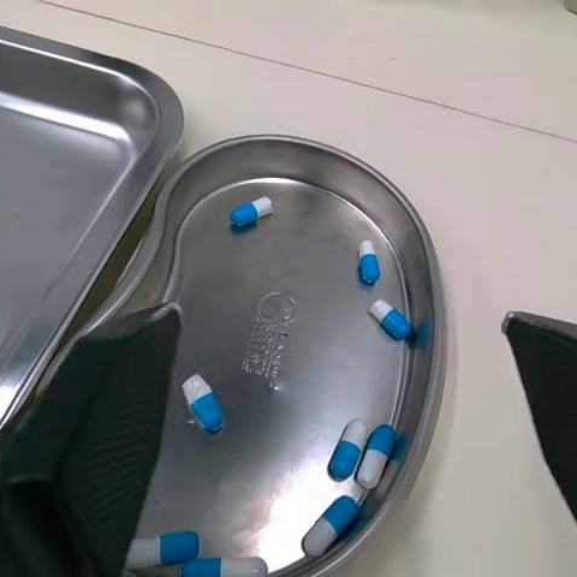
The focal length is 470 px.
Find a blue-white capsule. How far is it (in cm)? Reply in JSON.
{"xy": [390, 317], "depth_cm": 18.6}
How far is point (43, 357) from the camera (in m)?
0.140
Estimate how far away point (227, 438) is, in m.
0.160
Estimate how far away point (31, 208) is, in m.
0.202
